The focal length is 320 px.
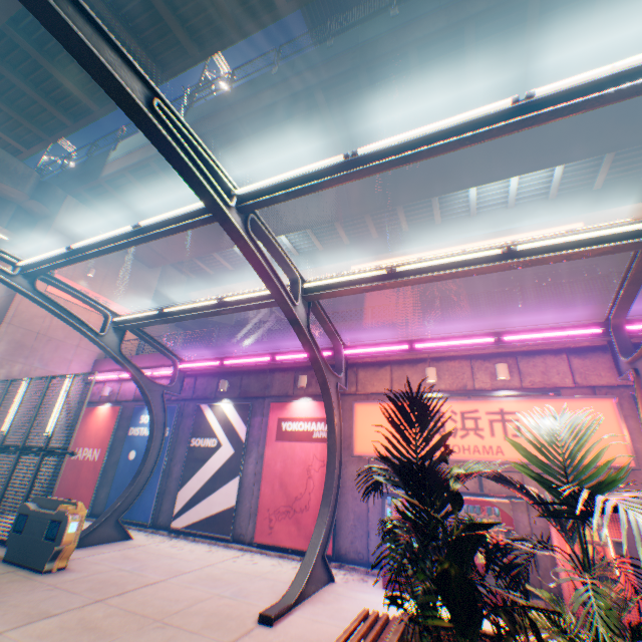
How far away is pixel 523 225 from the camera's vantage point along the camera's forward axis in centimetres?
1580

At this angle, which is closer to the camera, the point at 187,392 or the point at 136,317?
the point at 136,317

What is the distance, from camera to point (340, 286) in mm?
7930

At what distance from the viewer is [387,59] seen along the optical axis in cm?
1104

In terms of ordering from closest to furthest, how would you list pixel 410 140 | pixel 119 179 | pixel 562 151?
pixel 410 140
pixel 562 151
pixel 119 179

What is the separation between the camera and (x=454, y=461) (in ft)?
29.2

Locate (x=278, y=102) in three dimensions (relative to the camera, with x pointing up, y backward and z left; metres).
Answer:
(8.54, -12.56, 1.67)

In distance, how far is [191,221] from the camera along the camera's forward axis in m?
6.41

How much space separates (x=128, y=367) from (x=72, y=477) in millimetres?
7681

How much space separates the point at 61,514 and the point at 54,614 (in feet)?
9.34

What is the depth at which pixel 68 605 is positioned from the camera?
224 inches

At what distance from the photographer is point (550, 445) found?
153 inches

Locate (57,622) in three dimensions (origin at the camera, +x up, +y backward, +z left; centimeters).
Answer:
(-478, -509, 418)

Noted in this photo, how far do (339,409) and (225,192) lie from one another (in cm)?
664

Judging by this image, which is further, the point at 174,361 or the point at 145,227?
the point at 174,361

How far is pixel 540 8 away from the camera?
9891mm

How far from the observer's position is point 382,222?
60.3 ft

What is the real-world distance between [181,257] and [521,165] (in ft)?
59.9

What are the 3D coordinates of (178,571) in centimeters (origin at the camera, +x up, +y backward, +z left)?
(-607, -778, 347)

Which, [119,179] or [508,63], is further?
[119,179]

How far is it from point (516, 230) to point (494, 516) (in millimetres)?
13616

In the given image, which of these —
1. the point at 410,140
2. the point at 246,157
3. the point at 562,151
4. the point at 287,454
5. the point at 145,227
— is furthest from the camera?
the point at 246,157

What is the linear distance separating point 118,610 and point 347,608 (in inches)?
164
